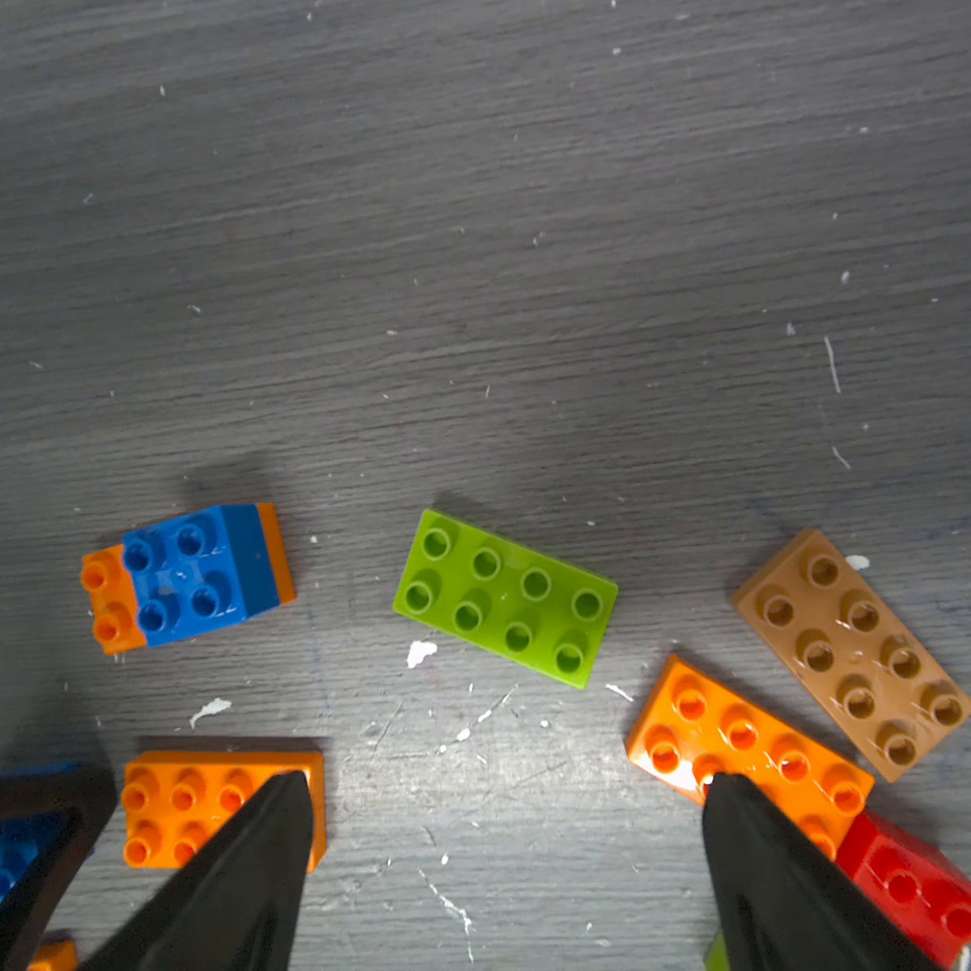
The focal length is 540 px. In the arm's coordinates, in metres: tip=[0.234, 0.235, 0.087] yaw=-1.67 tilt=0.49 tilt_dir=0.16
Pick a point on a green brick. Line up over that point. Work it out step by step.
Green brick: pixel (504, 599)
Where the gripper would land: (557, 677)
Offset right in the image: about -0.016 m
Offset up in the image: about 0.021 m
Image right, in the arm's axes = (cos(yaw), sin(yaw)) = (cos(-1.67), sin(-1.67)) = (-0.099, -0.995)
Image up, in the arm's axes = (-sin(yaw), cos(yaw)) = (0.995, -0.099)
Move = offset right * image right + offset up * image up = -0.016 * (-0.099, -0.995) + 0.021 * (0.995, -0.099) = (0.022, 0.014) m
Target = tip + move = (0.234, 0.235) + (0.022, 0.014) = (0.256, 0.249) m
Distance to move = sqrt(0.022^2 + 0.014^2) = 0.026 m
Lined up to begin with (within 0.02 m)? 0.026 >= 0.02, so no
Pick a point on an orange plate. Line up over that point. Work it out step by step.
Orange plate: pixel (745, 745)
Where the gripper would land: (557, 677)
Offset right in the image: about 0.054 m
Offset up in the image: about -0.016 m
Image right, in the arm's axes = (cos(yaw), sin(yaw)) = (cos(-1.67), sin(-1.67)) = (-0.099, -0.995)
Image up, in the arm's axes = (-sin(yaw), cos(yaw)) = (0.995, -0.099)
Move = offset right * image right + offset up * image up = 0.054 * (-0.099, -0.995) + (-0.016) * (0.995, -0.099) = (-0.021, -0.052) m
Target = tip + move = (0.234, 0.235) + (-0.021, -0.052) = (0.213, 0.183) m
Distance to move = sqrt((-0.021)^2 + (-0.052)^2) = 0.056 m
Lined up to begin with (within 0.02 m)? 0.056 >= 0.02, so no
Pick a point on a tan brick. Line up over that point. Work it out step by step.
Tan brick: pixel (854, 652)
Where the gripper would land: (557, 677)
Offset right in the image: about 0.083 m
Offset up in the image: about 0.009 m
Image right, in the arm's axes = (cos(yaw), sin(yaw)) = (cos(-1.67), sin(-1.67)) = (-0.099, -0.995)
Image up, in the arm's axes = (-sin(yaw), cos(yaw)) = (0.995, -0.099)
Move = offset right * image right + offset up * image up = 0.083 * (-0.099, -0.995) + 0.009 * (0.995, -0.099) = (0.001, -0.083) m
Target = tip + move = (0.234, 0.235) + (0.001, -0.083) = (0.235, 0.152) m
Distance to move = sqrt(0.001^2 + (-0.083)^2) = 0.083 m
Lined up to begin with (within 0.02 m)? 0.083 >= 0.02, so no
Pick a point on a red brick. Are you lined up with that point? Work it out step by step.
Red brick: pixel (913, 883)
Where the gripper would land: (557, 677)
Offset right in the image: about 0.094 m
Offset up in the image: about -0.044 m
Image right, in the arm's axes = (cos(yaw), sin(yaw)) = (cos(-1.67), sin(-1.67)) = (-0.099, -0.995)
Image up, in the arm's axes = (-sin(yaw), cos(yaw)) = (0.995, -0.099)
Move = offset right * image right + offset up * image up = 0.094 * (-0.099, -0.995) + (-0.044) * (0.995, -0.099) = (-0.053, -0.089) m
Target = tip + move = (0.234, 0.235) + (-0.053, -0.089) = (0.181, 0.146) m
Distance to move = sqrt((-0.053)^2 + (-0.089)^2) = 0.104 m
Lined up (within 0.02 m)? 0.104 >= 0.02, so no
